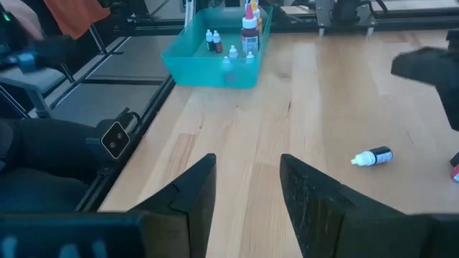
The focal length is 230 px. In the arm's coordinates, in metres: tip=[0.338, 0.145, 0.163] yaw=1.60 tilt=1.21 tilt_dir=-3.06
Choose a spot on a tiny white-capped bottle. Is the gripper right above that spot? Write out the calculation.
Tiny white-capped bottle: at (380, 155)
Spot straight below the gripper: below the picture
Error right in the picture ~ 0.160 m
Error up in the picture ~ 0.122 m
Picture right, in the arm's axes = (cos(yaw), sin(yaw)) = (cos(1.60), sin(1.60)) = (-0.029, 1.000)
Picture up, in the arm's axes = (-sin(yaw), cos(yaw)) = (-1.000, -0.029)
Move = error right * picture right + error up * picture up = 0.160 * (-0.029, 1.000) + 0.122 * (-1.000, -0.029) = (-0.127, 0.156) m
Target = tip + move = (0.338, 0.145) + (-0.127, 0.156) = (0.211, 0.301) m
Length of the move = sqrt((-0.127)**2 + 0.156**2) = 0.201 m
Lined up (within 0.02 m)? 0.201 >= 0.02, so no
